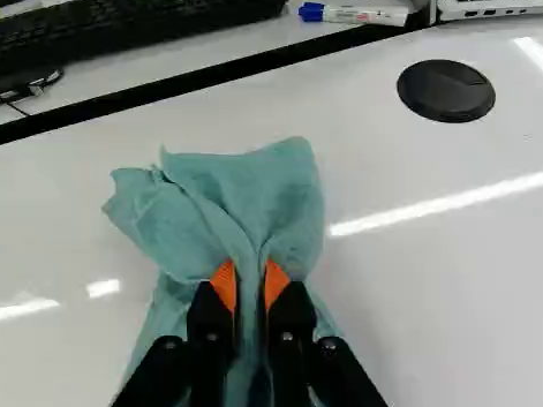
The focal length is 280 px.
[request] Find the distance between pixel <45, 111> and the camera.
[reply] 0.31 m.
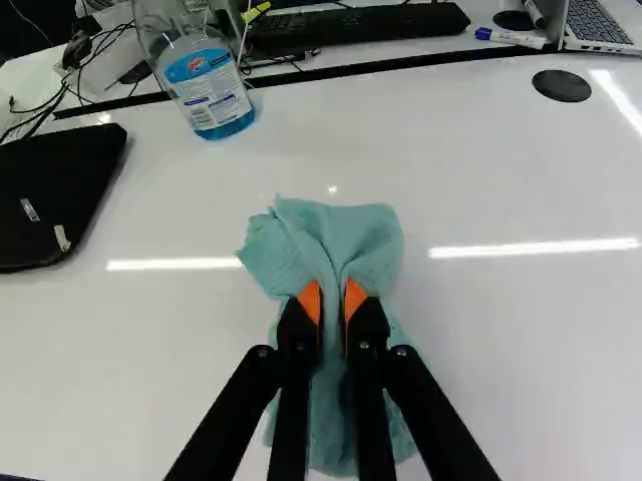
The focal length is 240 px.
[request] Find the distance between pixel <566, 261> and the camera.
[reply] 0.26 m.
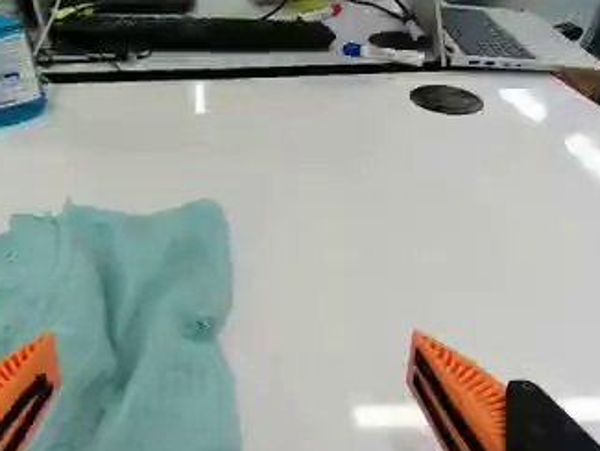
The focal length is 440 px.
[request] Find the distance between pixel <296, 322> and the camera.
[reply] 0.31 m.
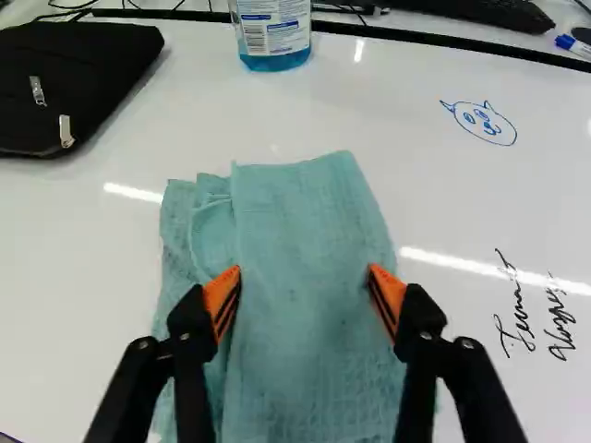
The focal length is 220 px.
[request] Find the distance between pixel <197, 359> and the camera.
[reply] 0.10 m.
